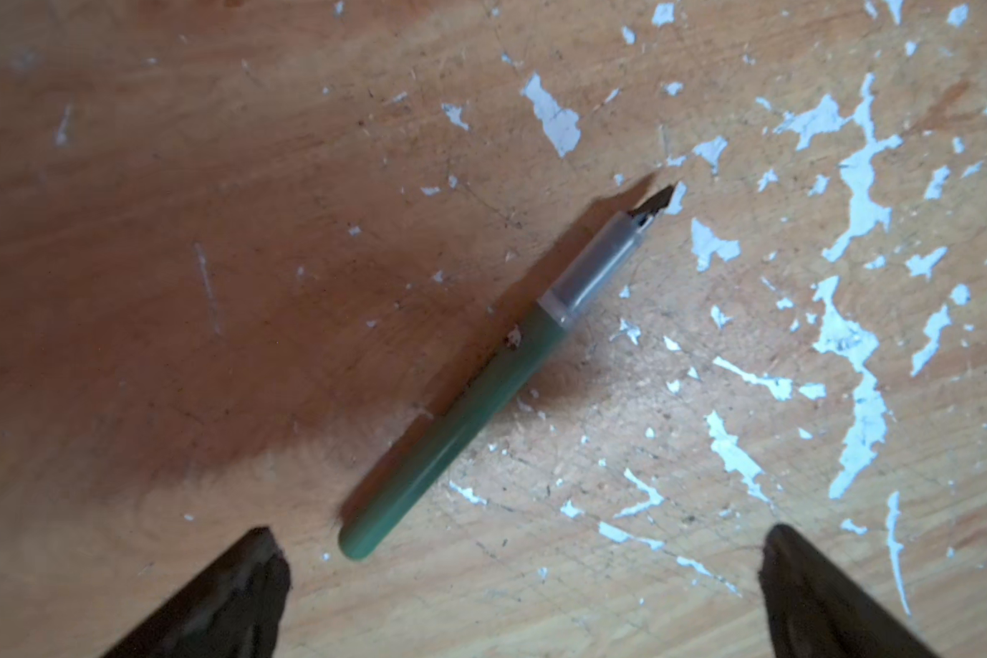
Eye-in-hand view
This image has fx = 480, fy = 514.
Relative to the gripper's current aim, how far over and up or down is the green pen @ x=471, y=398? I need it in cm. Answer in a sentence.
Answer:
Relative to where the gripper currently aims, the green pen @ x=471, y=398 lies 1.1 centimetres left and 0.7 centimetres up.
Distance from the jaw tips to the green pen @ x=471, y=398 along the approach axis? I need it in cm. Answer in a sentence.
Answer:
In the gripper's forward direction, the gap from the tips to the green pen @ x=471, y=398 measures 3.5 centimetres.
